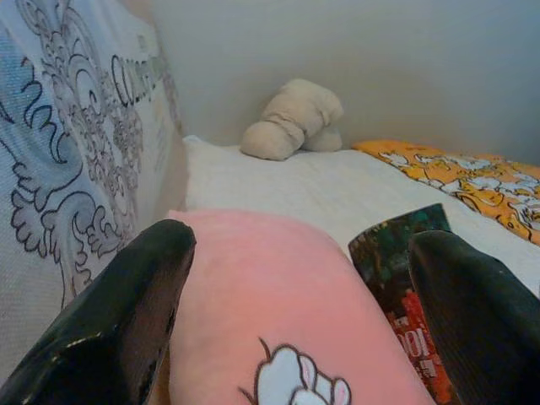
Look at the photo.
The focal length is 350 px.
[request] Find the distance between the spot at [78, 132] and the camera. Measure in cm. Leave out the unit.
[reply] 21.8
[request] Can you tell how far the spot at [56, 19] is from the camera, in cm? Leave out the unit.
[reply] 22.2
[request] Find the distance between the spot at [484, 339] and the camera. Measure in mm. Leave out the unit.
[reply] 68
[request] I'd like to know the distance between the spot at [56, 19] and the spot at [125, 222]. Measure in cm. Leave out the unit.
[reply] 14.6
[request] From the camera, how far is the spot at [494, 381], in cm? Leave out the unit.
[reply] 6.6
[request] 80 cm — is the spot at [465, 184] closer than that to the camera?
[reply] no
